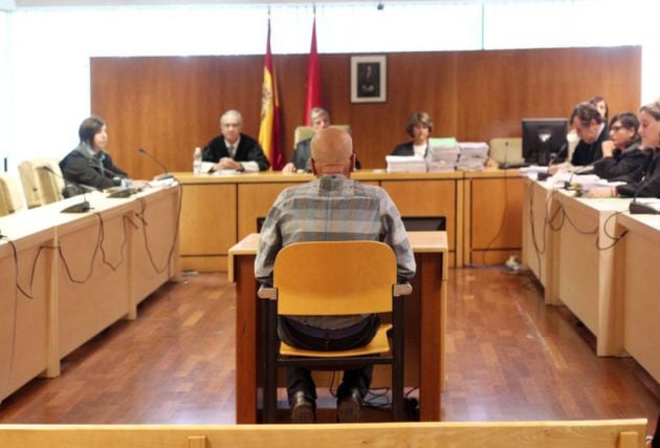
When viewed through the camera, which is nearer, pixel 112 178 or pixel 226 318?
pixel 226 318

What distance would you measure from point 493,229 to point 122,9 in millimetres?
5042

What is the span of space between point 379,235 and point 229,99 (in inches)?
266

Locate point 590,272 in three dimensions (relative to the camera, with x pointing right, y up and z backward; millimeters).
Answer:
(1419, -263, -5660)

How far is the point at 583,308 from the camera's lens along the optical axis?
232 inches

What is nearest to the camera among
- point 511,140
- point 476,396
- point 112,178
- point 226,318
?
point 476,396

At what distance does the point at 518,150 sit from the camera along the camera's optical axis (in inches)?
376

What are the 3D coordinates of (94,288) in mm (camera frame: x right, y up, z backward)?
(-1316, -358, -5812)

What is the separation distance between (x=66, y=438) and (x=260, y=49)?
9.59 metres

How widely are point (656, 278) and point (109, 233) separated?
10.5ft

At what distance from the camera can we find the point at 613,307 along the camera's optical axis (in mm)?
5328

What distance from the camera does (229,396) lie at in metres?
4.77

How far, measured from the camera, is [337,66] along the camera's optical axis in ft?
33.5

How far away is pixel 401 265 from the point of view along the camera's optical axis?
3.64m

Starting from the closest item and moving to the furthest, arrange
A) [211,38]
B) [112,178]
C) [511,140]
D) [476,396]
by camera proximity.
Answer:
[476,396] < [112,178] < [511,140] < [211,38]

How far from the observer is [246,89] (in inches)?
402

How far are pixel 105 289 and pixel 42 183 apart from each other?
1650 mm

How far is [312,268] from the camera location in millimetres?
3414

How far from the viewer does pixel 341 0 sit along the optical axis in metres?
10.9

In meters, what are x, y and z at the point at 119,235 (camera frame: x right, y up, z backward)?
(-1.30, -0.07, -6.44)

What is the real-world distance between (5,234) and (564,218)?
3.49 metres

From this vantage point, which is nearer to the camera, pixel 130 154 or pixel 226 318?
pixel 226 318

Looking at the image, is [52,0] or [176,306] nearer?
[176,306]
